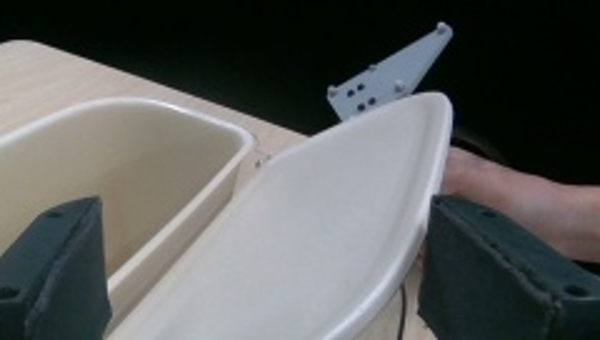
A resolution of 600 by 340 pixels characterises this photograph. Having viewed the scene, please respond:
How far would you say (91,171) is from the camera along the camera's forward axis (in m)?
0.229

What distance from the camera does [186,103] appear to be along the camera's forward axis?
1.920ft

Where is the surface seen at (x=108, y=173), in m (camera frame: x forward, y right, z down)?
(0.238, -0.087, 0.002)

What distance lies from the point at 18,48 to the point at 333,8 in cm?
43.7

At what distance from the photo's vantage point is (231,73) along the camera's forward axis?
3.015 ft

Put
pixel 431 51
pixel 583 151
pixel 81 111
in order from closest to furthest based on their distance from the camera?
pixel 81 111, pixel 431 51, pixel 583 151

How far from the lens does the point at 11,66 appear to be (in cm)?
56.4

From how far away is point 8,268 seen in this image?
69 mm

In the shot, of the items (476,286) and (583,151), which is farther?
(583,151)

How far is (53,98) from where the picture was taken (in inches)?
20.58

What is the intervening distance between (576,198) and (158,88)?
422 millimetres

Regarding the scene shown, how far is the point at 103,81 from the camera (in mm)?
588

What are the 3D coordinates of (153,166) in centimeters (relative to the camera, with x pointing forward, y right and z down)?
(24.6, -6.8, -0.2)

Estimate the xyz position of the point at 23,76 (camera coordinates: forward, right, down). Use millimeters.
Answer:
(551, -297, -103)

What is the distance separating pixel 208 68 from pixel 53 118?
74.6cm

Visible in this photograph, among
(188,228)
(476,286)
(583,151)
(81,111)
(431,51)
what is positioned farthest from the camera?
(583,151)

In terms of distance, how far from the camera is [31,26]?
3.599 ft

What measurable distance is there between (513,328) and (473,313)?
0.034 feet

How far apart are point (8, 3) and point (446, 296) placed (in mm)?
1257

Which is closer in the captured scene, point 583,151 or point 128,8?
point 583,151

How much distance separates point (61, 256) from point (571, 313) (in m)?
0.068

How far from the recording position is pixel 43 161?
20.3 centimetres

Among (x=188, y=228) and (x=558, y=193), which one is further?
(x=558, y=193)
